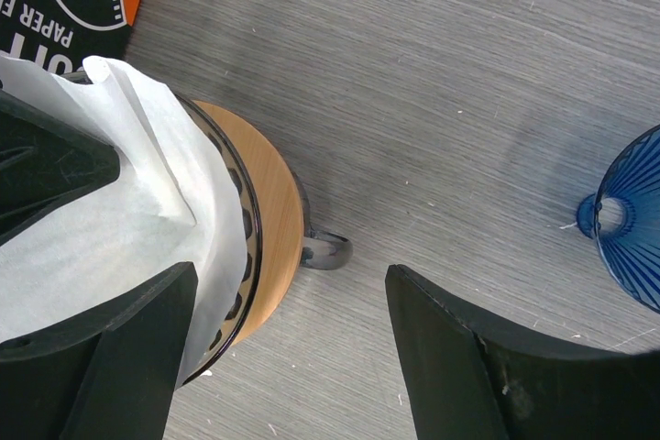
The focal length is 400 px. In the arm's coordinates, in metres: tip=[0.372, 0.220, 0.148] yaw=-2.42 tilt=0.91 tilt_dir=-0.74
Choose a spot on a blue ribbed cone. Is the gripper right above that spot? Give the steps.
Blue ribbed cone: pixel (640, 199)
Spot straight below the gripper: (298, 267)
Offset right in the picture ≈ 0.190 m
Offset up in the picture ≈ 0.034 m
Picture right, in the arm's axes = (cos(yaw), sin(yaw)) = (cos(-2.42), sin(-2.42)) = (-0.751, -0.661)
Picture up, in the arm's axes = (-sin(yaw), cos(yaw)) = (0.661, -0.751)
Move = offset right × picture right + offset up × picture up = 0.190 × (-0.751, -0.661) + 0.034 × (0.661, -0.751) = (-0.120, -0.151) m
Target = tip + move = (0.372, 0.220) + (-0.120, -0.151) = (0.252, 0.069) m
Length of the move = √((-0.120)² + (-0.151)²) = 0.193 m
Lined up (within 0.02 m)? 0.193 ≥ 0.02, so no
